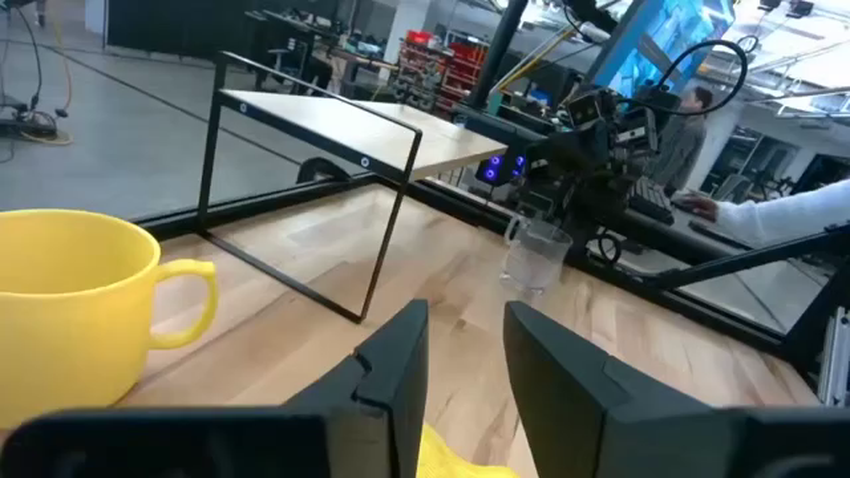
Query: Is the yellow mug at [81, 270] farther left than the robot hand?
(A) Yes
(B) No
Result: A
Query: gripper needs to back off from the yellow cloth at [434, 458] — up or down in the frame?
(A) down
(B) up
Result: B
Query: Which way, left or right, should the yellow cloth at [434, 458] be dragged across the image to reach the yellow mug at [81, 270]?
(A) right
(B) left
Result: B
